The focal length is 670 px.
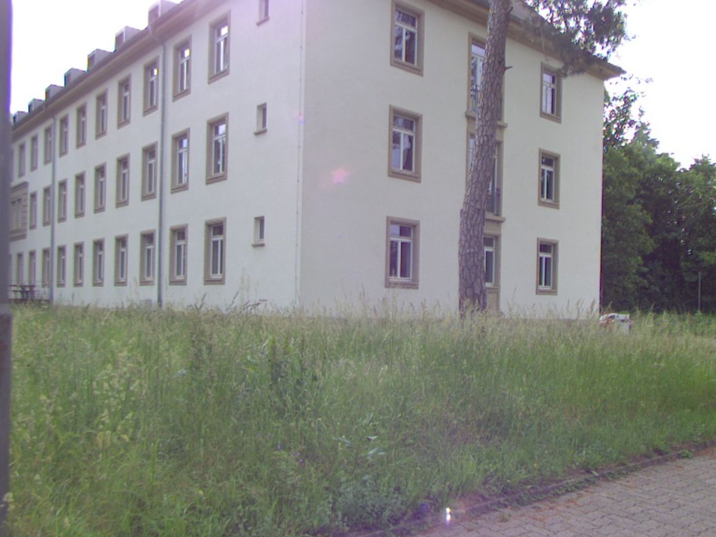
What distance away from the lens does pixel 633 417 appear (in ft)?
22.1

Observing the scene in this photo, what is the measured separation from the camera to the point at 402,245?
86.3ft

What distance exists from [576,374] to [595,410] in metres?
0.54

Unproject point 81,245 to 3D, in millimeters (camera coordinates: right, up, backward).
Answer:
(-14116, 1116, -34652)

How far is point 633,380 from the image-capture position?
725cm

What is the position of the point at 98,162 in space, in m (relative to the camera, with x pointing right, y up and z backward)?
(-12.66, 4.93, -33.22)

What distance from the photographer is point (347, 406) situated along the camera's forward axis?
6410 mm

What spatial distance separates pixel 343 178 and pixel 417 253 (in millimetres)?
3865

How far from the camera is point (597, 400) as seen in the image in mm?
6999

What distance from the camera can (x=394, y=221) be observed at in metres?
22.5

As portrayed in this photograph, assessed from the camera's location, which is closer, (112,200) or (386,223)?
(386,223)

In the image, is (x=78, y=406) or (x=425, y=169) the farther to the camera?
(x=425, y=169)

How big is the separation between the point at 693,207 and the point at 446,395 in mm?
68584

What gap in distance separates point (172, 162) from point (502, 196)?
12903mm

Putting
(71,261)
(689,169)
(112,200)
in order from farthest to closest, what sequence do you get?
(689,169) → (71,261) → (112,200)

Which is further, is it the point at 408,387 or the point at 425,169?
the point at 425,169

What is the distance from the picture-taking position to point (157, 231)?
2771cm

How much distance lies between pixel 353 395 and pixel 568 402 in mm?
2166

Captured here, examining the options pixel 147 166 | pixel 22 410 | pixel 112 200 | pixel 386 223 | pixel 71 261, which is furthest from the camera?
pixel 71 261

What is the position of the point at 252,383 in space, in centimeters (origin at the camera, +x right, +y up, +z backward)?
(-74, -78, -471)

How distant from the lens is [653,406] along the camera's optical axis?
7.40 meters

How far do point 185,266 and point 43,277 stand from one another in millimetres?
19003

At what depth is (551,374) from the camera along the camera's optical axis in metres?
7.19
